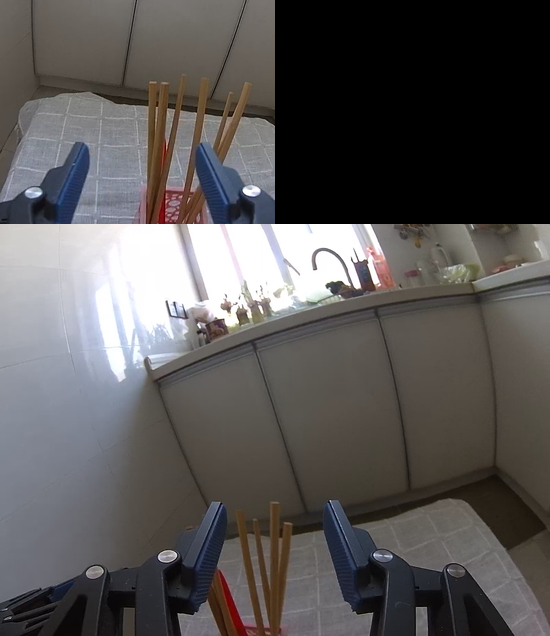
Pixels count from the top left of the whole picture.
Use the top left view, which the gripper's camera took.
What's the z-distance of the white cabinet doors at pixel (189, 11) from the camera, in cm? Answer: 74.9 cm
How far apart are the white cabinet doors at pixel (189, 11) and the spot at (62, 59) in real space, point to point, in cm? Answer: 51.2 cm
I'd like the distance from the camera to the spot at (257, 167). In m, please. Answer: 0.419 m
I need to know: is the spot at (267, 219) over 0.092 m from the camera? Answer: no
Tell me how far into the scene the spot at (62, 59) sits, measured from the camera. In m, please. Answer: 0.843 m
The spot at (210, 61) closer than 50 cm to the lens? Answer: no
